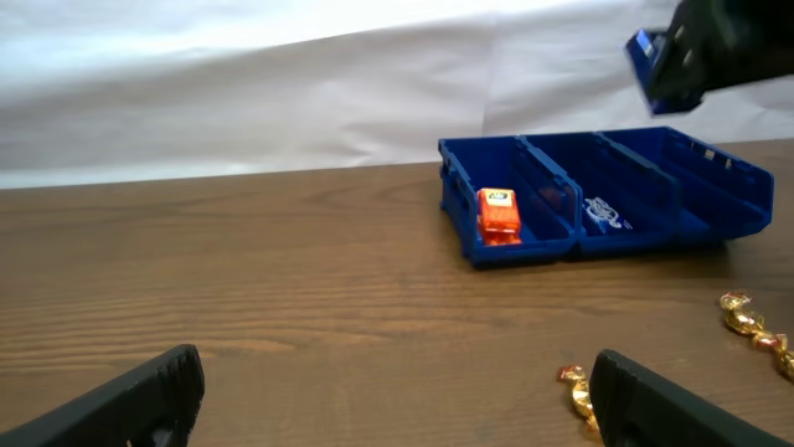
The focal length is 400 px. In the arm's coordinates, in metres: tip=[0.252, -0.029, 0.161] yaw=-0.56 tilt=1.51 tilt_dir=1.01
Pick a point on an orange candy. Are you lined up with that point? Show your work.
Orange candy: at (498, 219)
Going straight down, the gripper lands: below the image
Gap right in the image ≈ 0.088 m
Gap up in the image ≈ 0.292 m
Image right, in the arm's axes = (cos(yaw), sin(yaw)) = (cos(-0.56), sin(-0.56)) = (0.847, -0.531)
Image up, in the arm's axes = (-sin(yaw), cos(yaw)) = (0.531, 0.847)
Move = gap right * image right + gap up * image up = 0.088 * (0.847, -0.531) + 0.292 * (0.531, 0.847) = (0.230, 0.201) m
New position = tip + move = (0.252, -0.029) + (0.230, 0.201) = (0.482, 0.172) m
Distance to move = sqrt(0.230^2 + 0.201^2) = 0.305 m
Lined up (within 0.02 m)? 0.305 >= 0.02, so no
